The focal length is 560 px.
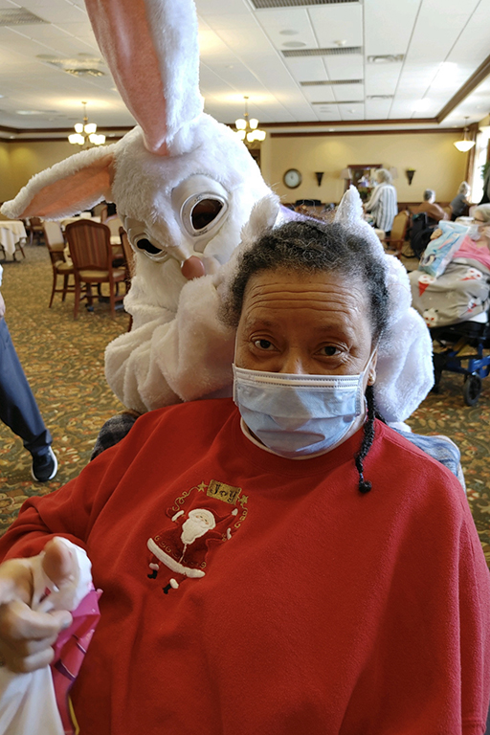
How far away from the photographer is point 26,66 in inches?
355

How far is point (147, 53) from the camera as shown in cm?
119

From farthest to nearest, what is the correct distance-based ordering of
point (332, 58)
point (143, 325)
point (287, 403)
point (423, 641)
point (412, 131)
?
1. point (412, 131)
2. point (332, 58)
3. point (143, 325)
4. point (287, 403)
5. point (423, 641)

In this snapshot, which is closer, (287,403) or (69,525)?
(287,403)

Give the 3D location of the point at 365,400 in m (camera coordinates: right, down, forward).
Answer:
(0.23, 0.06, 1.08)

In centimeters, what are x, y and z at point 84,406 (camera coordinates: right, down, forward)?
(-117, 28, 411)

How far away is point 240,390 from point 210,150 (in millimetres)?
675

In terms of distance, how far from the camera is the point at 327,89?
10891mm

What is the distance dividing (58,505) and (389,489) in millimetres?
680

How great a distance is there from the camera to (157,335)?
1.40 meters

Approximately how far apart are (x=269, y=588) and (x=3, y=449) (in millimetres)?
3067

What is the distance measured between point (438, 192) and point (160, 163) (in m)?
17.7

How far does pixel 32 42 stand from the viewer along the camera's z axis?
7.60 meters

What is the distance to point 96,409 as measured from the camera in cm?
406

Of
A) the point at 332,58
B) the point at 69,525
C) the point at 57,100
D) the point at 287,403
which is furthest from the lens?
the point at 57,100

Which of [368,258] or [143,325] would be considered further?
[143,325]

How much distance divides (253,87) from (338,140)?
7.45 meters

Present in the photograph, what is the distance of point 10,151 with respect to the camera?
771 inches

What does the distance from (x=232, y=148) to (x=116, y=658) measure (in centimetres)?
118

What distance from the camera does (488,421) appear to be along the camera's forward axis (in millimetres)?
3818

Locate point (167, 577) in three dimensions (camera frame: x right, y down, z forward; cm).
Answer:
(-14, 38, 101)

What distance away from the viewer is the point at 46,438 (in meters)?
3.01

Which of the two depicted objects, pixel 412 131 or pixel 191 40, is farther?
pixel 412 131
